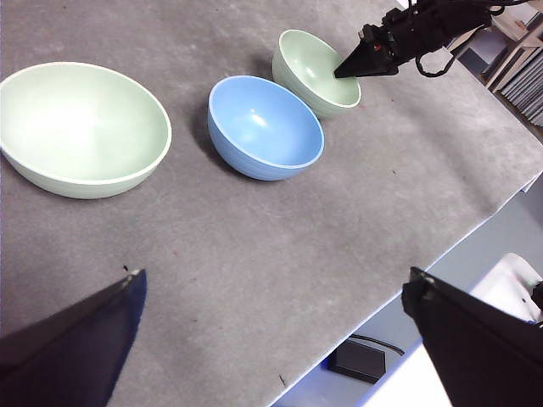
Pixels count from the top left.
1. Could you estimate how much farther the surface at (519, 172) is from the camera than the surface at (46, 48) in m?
Seen from the camera, the surface at (519, 172) lies further off than the surface at (46, 48) by about 0.315 metres.
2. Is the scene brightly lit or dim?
Fairly bright and even
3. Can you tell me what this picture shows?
Two pale green bowls and a blue bowl sit on a grey-brown tabletop, with a black robotic gripper touching one of the green bowls and dark gripper fingers at the bottom edges.
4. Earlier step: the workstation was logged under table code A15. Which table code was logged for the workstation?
A15
